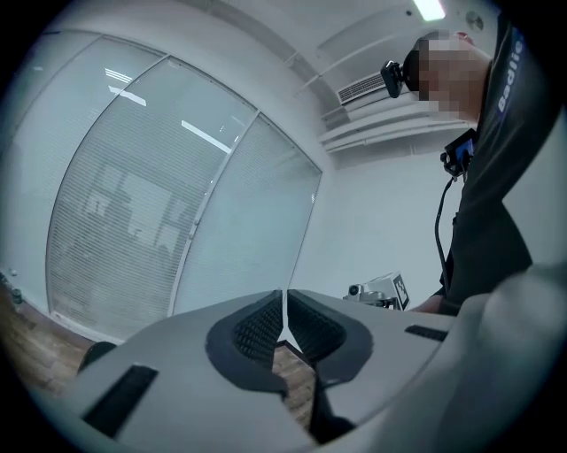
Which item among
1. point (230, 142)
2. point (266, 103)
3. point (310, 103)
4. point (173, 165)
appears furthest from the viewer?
point (310, 103)

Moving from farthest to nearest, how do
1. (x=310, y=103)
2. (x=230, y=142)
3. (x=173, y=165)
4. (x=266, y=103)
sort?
(x=310, y=103), (x=266, y=103), (x=230, y=142), (x=173, y=165)

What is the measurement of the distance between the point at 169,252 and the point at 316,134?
6.701 ft

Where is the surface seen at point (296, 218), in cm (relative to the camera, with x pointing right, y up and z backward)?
(13.8, 9.7, -144.1)

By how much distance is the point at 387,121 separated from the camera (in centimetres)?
100.6

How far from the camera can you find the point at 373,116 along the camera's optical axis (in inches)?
40.12

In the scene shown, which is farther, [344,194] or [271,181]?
[344,194]

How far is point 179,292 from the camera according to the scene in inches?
31.07

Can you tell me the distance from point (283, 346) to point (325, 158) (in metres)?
2.613

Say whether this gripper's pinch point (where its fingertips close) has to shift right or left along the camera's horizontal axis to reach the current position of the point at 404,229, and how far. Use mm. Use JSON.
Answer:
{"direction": "right", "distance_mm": 1096}

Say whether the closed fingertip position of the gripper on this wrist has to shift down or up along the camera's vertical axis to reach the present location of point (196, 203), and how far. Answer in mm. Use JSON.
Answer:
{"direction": "up", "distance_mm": 220}

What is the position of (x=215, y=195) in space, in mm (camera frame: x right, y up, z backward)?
(-514, 237, -942)

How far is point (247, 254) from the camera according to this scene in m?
1.131

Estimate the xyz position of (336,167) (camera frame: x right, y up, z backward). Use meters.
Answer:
(0.764, 0.866, -1.784)

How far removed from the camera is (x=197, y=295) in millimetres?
870

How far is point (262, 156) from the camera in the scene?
1152 millimetres

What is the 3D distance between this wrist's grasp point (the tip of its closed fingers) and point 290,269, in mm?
1376

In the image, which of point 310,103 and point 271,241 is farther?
point 310,103

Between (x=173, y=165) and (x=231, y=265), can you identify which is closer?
(x=173, y=165)

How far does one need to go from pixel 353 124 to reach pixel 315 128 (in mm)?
539

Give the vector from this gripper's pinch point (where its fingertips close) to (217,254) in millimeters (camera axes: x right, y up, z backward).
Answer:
(-522, -160, -863)

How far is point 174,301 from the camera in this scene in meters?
0.763

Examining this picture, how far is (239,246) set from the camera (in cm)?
108.4

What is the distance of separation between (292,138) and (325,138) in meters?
0.509

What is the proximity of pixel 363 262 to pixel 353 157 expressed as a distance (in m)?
1.355

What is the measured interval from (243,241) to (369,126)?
183.9cm

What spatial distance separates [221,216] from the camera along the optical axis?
0.979 metres
